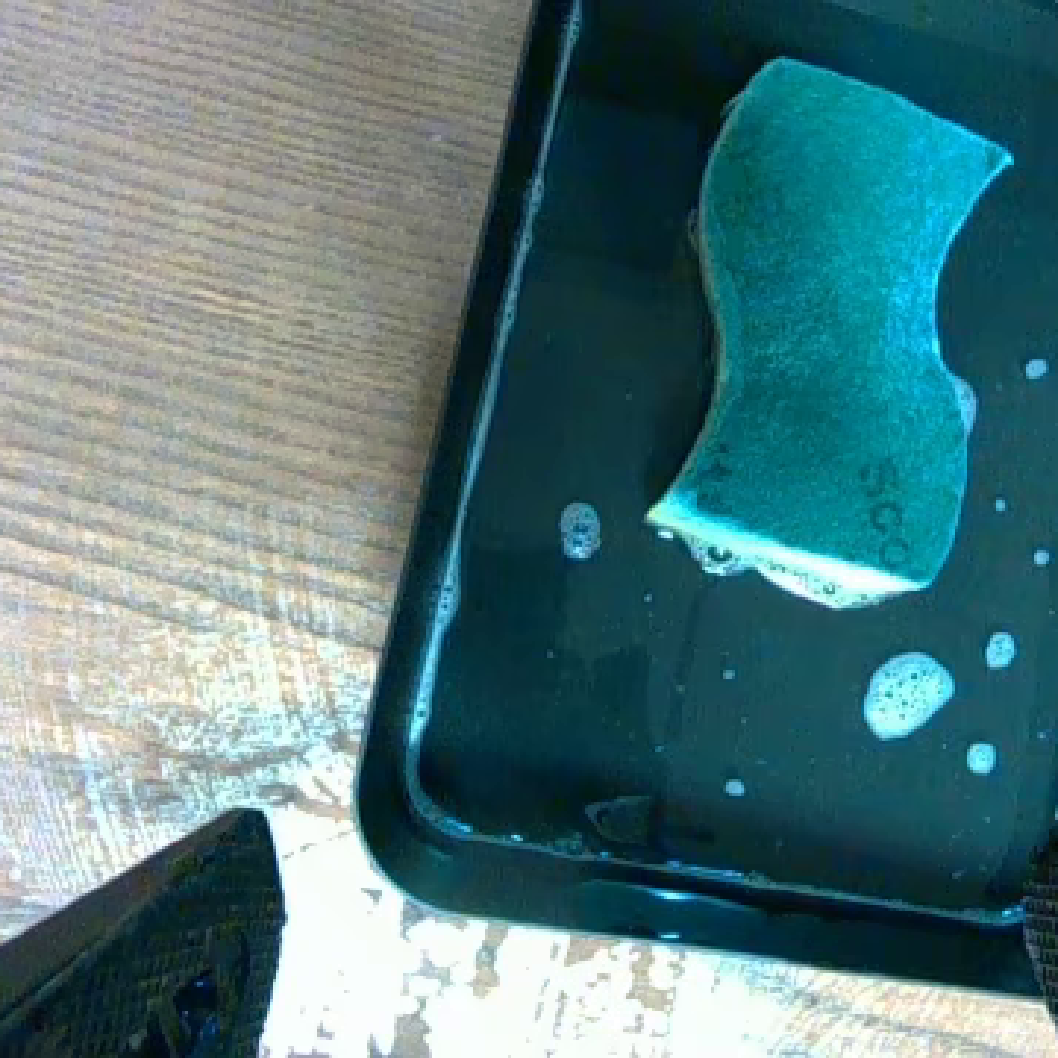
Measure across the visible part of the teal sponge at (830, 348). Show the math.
True size ≈ 12.4 cm
Opposite edges: (792, 590), (873, 86)
Apparent size = √((873 − 792)² + (590 − 86)²) = 510 px
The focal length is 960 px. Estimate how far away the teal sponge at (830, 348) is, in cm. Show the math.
Depth = focal length × true size ÷ apparent size = 960 × 12.4 ÷ 510 = 23.3 cm
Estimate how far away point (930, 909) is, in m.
0.243
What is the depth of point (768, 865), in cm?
23.9
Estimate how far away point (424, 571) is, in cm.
22.7
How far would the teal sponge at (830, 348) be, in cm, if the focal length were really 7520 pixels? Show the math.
Depth = focal length × true size ÷ apparent size = 7520 × 12.4 ÷ 510 = 182.8 cm
